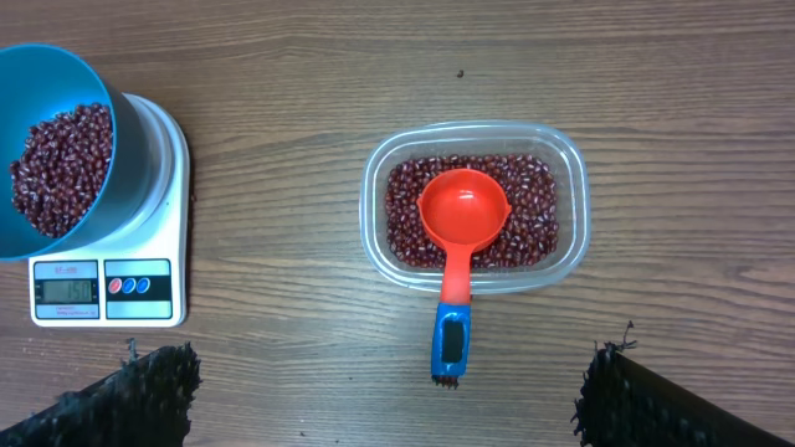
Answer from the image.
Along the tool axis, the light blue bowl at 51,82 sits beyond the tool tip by 0.290 metres.
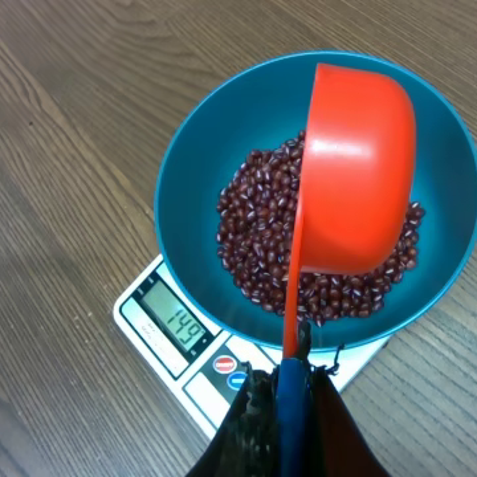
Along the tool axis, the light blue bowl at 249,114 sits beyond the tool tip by 0.204 metres.
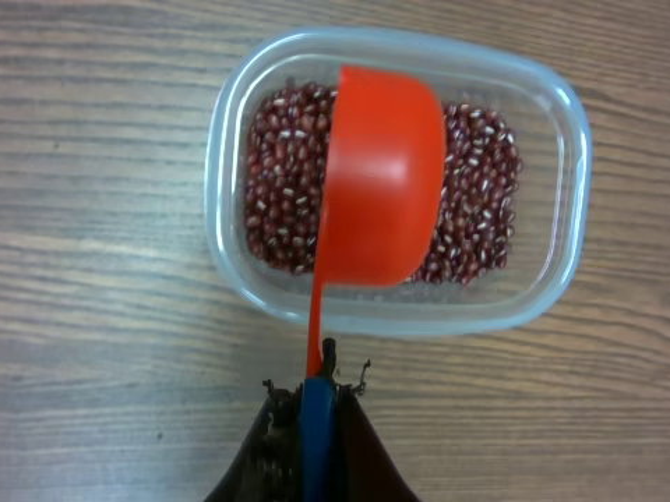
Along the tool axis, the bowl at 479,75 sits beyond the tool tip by 0.131 metres.
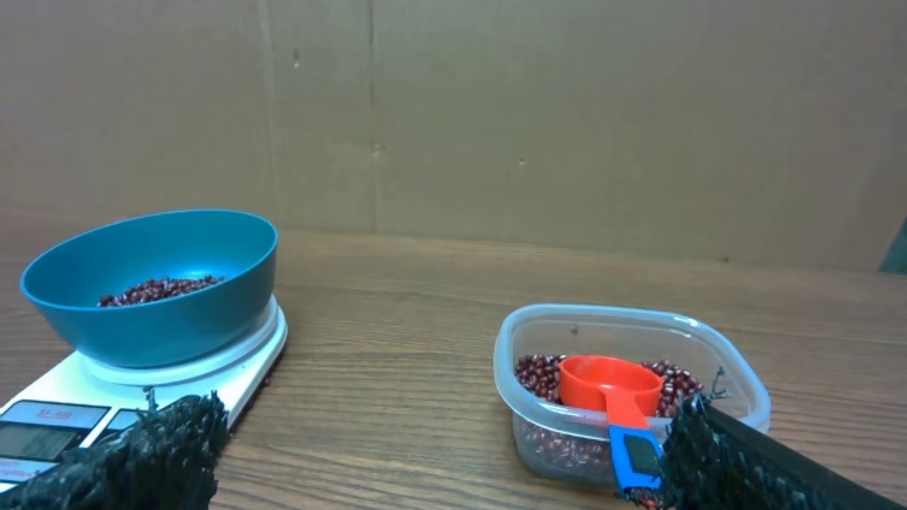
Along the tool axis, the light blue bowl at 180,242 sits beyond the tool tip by 0.313 metres.
